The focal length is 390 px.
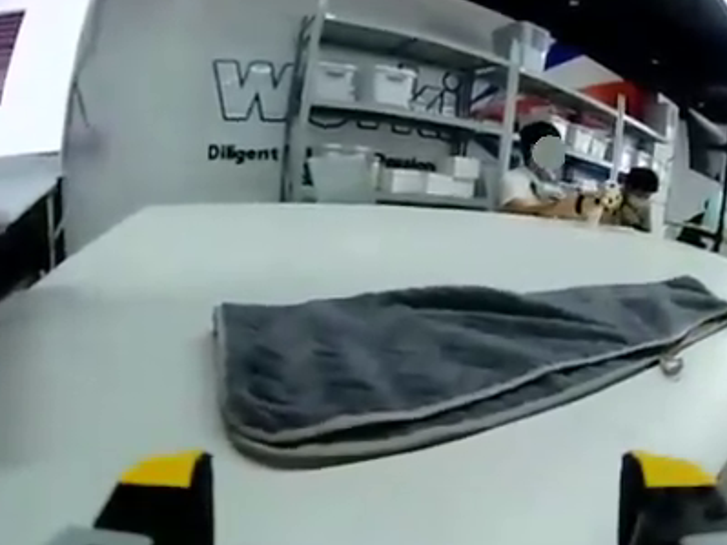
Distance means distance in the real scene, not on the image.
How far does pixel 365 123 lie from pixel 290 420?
2.925 m

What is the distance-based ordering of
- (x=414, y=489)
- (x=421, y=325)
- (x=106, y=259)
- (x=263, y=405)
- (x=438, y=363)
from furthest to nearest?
(x=106, y=259) → (x=421, y=325) → (x=438, y=363) → (x=263, y=405) → (x=414, y=489)

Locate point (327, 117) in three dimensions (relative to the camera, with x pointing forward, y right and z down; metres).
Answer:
(2.715, -0.305, -1.155)

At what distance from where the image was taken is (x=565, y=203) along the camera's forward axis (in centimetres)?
151.0

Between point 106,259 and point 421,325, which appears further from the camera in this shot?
point 106,259

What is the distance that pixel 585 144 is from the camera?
2984mm

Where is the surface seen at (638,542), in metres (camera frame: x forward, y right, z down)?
(0.053, 0.059, 0.062)

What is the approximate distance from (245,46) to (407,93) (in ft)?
4.152

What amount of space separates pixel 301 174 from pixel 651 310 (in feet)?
7.029

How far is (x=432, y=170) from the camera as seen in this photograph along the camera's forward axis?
10.213ft

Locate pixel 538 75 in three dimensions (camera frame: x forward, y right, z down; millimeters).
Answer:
(2561, 1342, -1618)

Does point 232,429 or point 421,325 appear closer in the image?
point 232,429

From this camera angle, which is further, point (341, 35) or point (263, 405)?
point (341, 35)

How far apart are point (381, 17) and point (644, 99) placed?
400.4cm

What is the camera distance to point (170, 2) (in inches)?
76.50

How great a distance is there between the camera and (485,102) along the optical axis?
310.1 cm

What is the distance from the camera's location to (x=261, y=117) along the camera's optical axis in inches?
100.74

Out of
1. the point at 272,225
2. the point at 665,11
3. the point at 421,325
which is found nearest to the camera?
the point at 421,325

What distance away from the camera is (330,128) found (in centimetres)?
275.6

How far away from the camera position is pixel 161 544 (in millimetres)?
62

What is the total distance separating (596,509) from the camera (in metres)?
0.133

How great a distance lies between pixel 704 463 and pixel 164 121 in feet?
9.545

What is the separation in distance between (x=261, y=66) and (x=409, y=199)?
1474 mm
